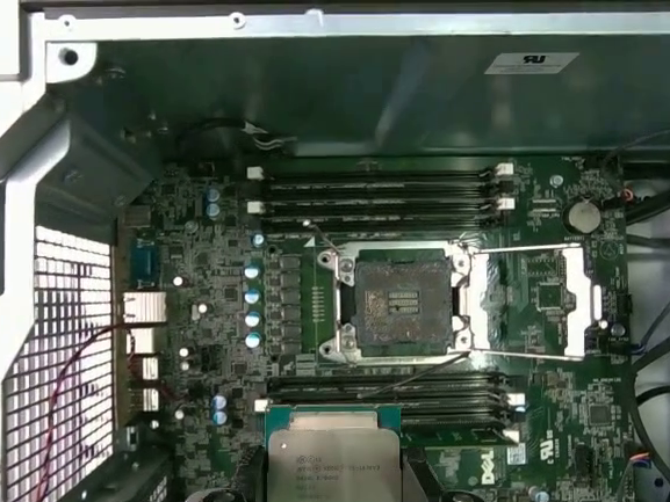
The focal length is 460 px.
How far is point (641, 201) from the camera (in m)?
0.299
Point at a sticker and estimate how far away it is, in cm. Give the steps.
Location: (512, 63)
Edge pixels: (492, 63), (569, 63)
Size in the image = 569 − 492 = 77 px
True size ≈ 3.0 cm
Distance = focal length × true size ÷ size in the image = 460 × 3.0 ÷ 77 = 17.9 cm
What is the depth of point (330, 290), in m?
0.283
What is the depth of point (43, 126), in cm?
14.4
